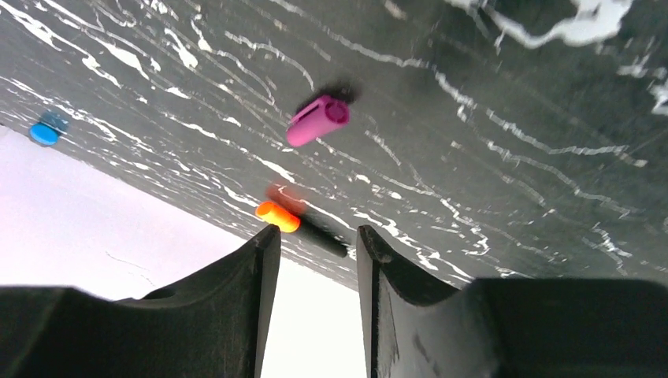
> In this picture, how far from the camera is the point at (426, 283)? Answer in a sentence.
The camera is 81 mm from the point at (426, 283).
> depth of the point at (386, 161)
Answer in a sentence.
The camera is 172 mm from the point at (386, 161).
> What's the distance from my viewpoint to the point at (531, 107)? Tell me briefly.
107 mm or so.
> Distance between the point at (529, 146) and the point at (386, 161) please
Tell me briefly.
Somewhere around 66 mm.
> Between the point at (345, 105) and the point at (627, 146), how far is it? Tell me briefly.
Best guess: 95 mm.
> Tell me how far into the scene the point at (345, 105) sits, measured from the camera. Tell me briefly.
Close to 137 mm.
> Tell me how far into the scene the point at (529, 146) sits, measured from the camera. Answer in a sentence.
It's about 124 mm away.
